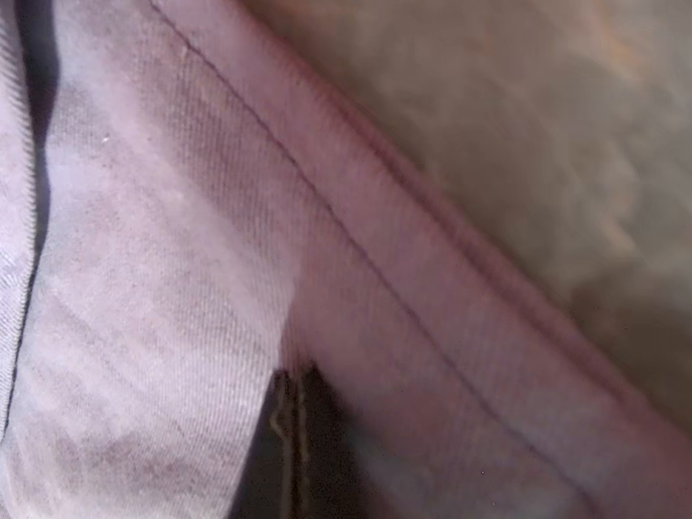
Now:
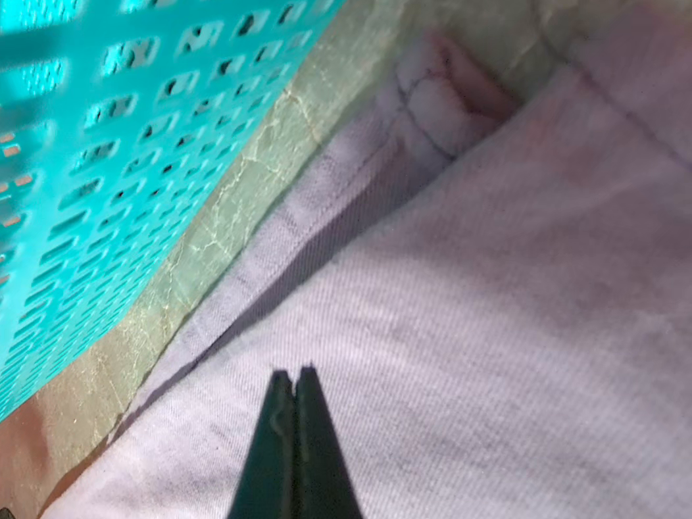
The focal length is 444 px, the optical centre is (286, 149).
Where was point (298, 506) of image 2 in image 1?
on the gripper
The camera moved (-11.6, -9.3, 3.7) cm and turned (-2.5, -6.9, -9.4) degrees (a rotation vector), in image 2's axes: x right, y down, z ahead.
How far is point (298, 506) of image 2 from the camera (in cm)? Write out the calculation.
In image 1: it moves with the camera, so can't triangulate
Depth ≈ 6.4 cm
